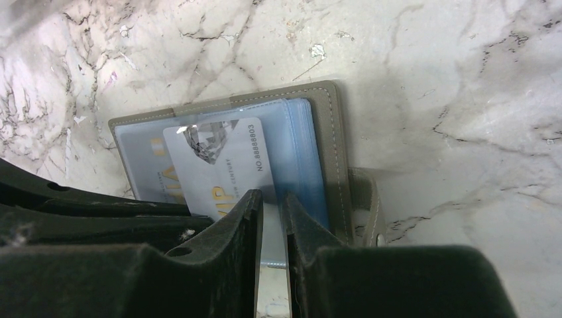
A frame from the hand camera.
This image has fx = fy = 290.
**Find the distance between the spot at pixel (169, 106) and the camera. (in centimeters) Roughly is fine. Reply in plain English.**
The camera is 18 centimeters from the spot at pixel (169, 106).

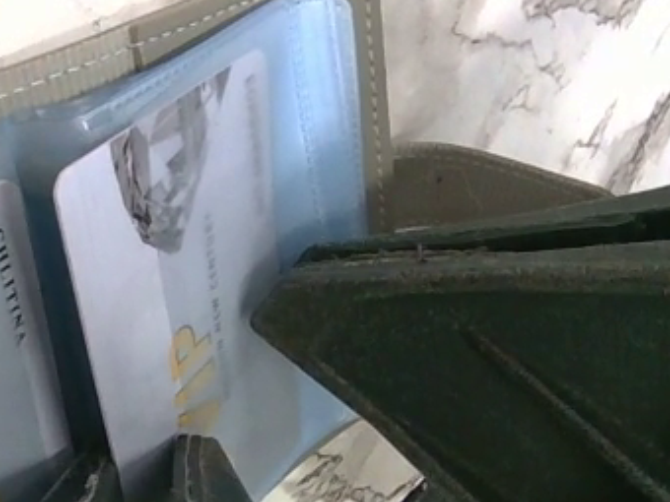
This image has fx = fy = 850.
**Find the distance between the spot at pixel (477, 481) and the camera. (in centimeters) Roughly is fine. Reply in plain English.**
The camera is 14 centimeters from the spot at pixel (477, 481).

